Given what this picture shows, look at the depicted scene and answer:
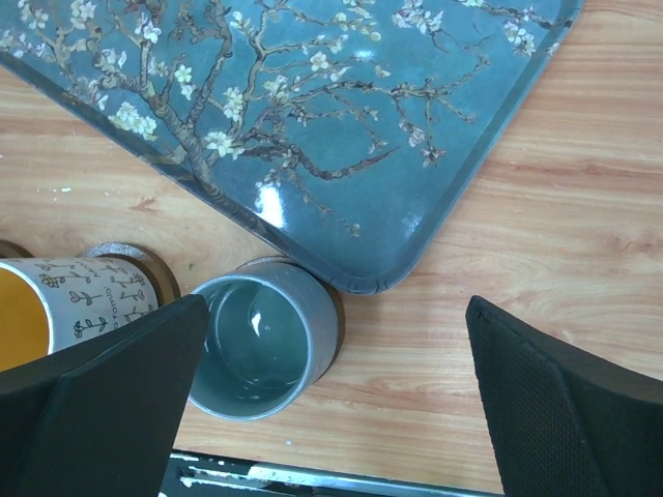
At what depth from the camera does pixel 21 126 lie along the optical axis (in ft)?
1.309

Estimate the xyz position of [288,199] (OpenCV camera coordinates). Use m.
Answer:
(-0.034, -0.039, 0.359)

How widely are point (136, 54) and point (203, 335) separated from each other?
32.1 cm

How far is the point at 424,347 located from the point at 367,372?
0.049 meters

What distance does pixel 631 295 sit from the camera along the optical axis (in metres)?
0.326

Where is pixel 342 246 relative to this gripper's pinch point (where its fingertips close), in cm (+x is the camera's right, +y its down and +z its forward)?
(0.9, -2.0, 20.4)

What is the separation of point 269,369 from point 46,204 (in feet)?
0.802

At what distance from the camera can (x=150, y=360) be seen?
108 mm

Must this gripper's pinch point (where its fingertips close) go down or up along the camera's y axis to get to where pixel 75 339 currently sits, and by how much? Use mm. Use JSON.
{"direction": "down", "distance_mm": 35}

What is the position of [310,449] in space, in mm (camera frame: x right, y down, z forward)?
(-17, 163, 362)

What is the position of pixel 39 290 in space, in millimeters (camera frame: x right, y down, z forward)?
(-163, 23, 254)

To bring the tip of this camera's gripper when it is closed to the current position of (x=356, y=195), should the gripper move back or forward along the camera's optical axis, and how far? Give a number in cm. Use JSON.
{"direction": "forward", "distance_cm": 20.1}

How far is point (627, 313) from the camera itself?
0.327 m

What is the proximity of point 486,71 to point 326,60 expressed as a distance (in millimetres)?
124

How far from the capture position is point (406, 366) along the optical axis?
0.351m

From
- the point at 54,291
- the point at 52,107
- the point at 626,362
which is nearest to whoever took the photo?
the point at 54,291

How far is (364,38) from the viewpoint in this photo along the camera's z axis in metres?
0.348

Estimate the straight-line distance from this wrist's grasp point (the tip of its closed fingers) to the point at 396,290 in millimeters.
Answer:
209

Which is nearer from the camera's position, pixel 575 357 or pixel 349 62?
pixel 575 357

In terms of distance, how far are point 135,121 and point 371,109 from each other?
0.198 meters

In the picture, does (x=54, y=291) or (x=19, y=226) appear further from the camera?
(x=19, y=226)

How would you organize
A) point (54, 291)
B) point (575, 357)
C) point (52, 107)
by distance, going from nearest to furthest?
point (575, 357) < point (54, 291) < point (52, 107)

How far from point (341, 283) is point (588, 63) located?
254 mm

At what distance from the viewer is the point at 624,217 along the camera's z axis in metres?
0.327

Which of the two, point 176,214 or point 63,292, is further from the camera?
point 176,214

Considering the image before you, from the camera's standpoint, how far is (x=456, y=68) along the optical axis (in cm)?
33.9

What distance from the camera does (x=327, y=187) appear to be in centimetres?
35.3
